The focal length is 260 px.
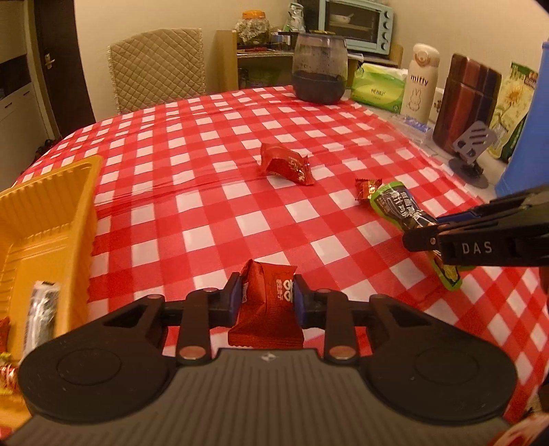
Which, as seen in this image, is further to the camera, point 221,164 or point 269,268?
point 221,164

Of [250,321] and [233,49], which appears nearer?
[250,321]

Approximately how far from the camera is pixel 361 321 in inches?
3.55

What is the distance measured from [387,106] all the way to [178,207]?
528 mm

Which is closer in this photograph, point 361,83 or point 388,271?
point 388,271

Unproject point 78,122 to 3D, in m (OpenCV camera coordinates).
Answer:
(-2.278, -1.136, 2.300)

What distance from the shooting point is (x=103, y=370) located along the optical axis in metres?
0.044

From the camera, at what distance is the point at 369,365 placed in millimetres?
52

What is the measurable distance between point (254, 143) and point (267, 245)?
0.644ft

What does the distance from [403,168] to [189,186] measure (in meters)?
0.296

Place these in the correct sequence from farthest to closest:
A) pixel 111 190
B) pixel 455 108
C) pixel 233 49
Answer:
pixel 233 49
pixel 455 108
pixel 111 190

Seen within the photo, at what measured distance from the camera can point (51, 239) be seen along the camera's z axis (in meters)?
0.224

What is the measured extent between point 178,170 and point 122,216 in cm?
9.9

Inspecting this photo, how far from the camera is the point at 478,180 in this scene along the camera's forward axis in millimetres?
327

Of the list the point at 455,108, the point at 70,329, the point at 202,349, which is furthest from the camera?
the point at 455,108

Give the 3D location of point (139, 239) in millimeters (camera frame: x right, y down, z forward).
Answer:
(-128, 23, 233)

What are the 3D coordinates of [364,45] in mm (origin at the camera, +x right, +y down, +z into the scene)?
(497, -874, 1025)

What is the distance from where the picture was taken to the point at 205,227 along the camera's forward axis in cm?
24.6

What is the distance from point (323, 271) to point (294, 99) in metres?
0.451

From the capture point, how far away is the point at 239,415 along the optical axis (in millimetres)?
39

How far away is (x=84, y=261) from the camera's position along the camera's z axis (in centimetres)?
17.9

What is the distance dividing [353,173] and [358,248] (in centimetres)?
12.6

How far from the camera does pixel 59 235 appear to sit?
0.755 feet
